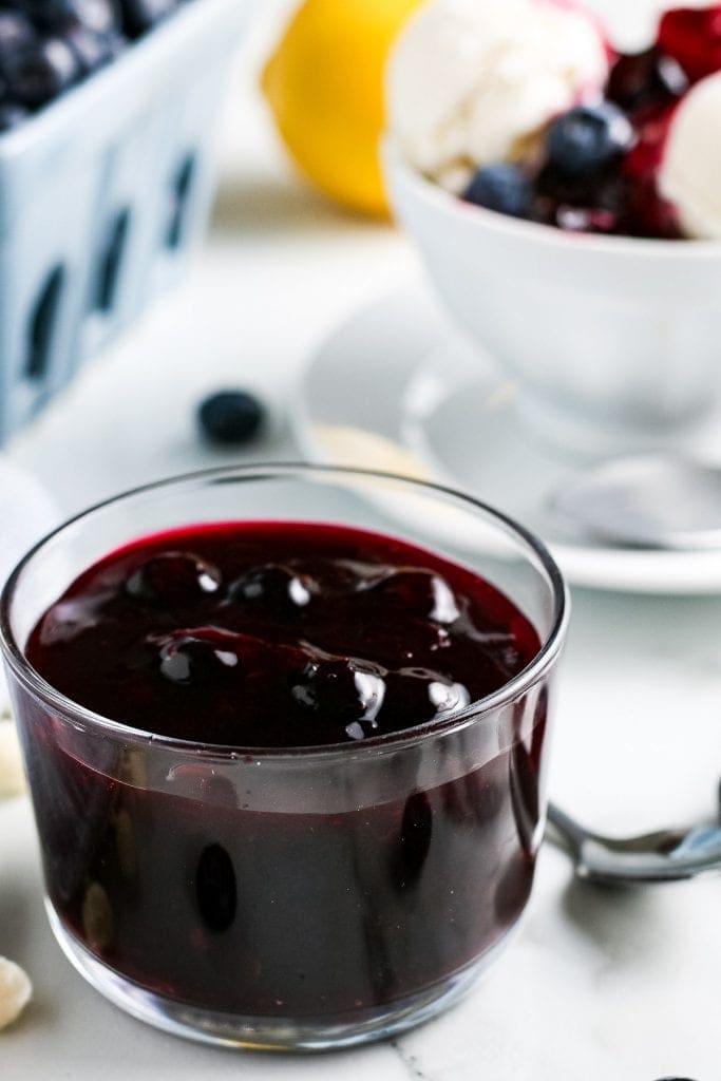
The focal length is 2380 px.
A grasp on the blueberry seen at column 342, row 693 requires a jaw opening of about 13 millimetres.
